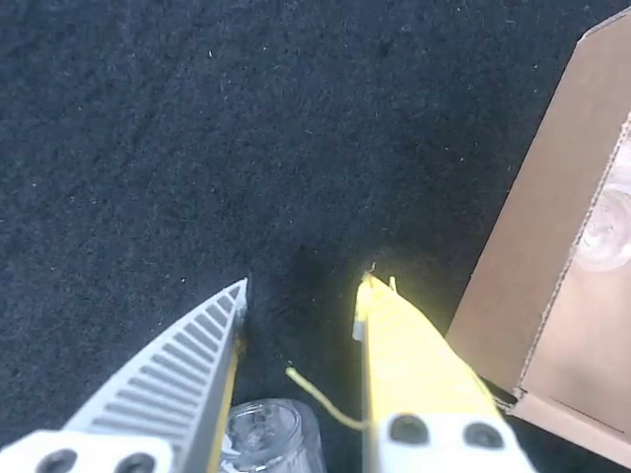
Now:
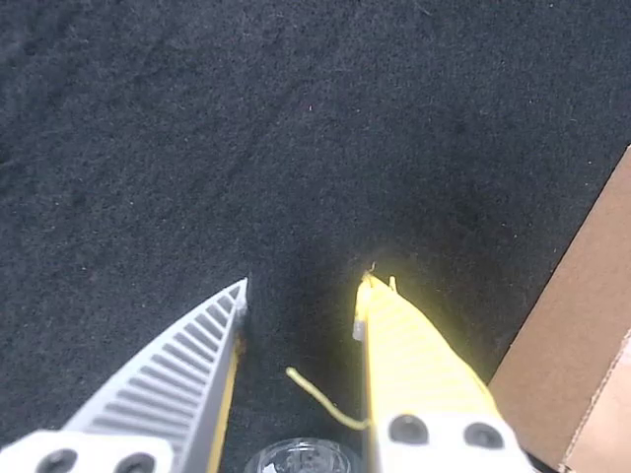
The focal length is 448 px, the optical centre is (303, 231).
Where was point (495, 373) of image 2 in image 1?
[458, 308]
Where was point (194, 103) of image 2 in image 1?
[85, 70]
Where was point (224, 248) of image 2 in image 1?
[144, 218]
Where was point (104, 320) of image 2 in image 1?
[31, 309]
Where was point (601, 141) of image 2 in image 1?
[543, 43]
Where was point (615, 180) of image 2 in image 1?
[563, 83]
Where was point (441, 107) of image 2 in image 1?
[357, 33]
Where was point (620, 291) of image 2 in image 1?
[568, 197]
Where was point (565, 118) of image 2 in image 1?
[499, 24]
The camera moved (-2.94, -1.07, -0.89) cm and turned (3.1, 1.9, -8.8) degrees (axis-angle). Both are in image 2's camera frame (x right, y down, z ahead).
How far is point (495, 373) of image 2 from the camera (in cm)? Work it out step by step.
Match in image 1: (458, 308)
Lens distortion: small
Corrected for the turn = (458, 308) rotated by (-3.1, -1.9, 8.8) degrees = (428, 354)
Parallax in x = 428 - 495 = -67 px
Pixels from centre = 428 - 303 = 125 px
Depth = (focal length * move right - pixels from centre * move ahead) / parallax = (448 * (-2.94) - 125 * (-0.89)) / (-67) = (-1317.12 - (-111.25)) / (-67) = -1205.87 / (-67) = 18.0 cm
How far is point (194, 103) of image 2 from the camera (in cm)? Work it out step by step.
Match in image 1: (85, 70)
Lens distortion: small
Corrected for the turn = (85, 70) rotated by (-3.1, -1.9, 8.8) degrees = (96, 62)
Parallax in x = 96 - 194 = -98 px
Pixels from centre = 96 - 303 = -207 px
Depth = (focal length * move right - pixels from centre * move ahead) / parallax = (448 * (-2.94) - (-207) * (-0.89)) / (-98) = (-1317.12 - 184.23) / (-98) = -1501.35 / (-98) = 15.3 cm
